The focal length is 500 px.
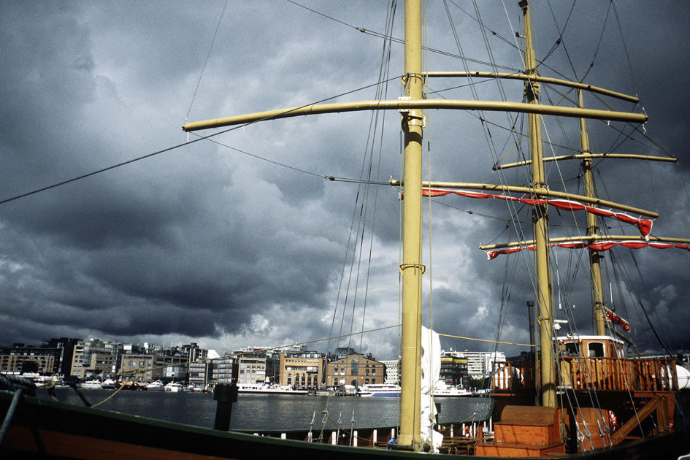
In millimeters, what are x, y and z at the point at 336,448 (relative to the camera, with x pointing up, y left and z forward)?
(-2884, 116, 6598)

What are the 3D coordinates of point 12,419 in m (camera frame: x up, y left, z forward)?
(-2.02, 3.55, 5.33)

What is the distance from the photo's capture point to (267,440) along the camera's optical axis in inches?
243

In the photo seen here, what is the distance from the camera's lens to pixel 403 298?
9.39 metres

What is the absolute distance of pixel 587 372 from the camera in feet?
55.3

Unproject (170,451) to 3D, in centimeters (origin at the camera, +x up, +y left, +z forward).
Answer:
(-263, 207, 593)

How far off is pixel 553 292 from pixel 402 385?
11.0m

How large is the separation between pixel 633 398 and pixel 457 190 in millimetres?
10525

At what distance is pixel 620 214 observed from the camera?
2539 cm

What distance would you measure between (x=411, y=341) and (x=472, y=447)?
634cm

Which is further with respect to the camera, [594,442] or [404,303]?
[594,442]

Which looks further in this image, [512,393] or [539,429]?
[512,393]

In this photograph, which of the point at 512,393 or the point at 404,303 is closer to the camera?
the point at 404,303

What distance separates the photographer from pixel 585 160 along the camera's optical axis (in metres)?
33.7

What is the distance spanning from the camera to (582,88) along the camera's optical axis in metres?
19.4

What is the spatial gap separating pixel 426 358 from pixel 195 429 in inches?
223

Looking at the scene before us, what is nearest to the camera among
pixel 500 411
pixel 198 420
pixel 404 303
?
pixel 404 303

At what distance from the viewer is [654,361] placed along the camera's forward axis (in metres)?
17.6

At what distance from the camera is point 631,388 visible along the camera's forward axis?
17.0 m

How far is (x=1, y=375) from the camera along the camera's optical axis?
549cm

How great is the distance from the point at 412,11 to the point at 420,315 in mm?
6455

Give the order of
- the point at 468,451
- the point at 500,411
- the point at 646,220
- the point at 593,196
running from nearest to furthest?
the point at 468,451 → the point at 500,411 → the point at 646,220 → the point at 593,196

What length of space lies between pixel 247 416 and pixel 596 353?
62464 millimetres
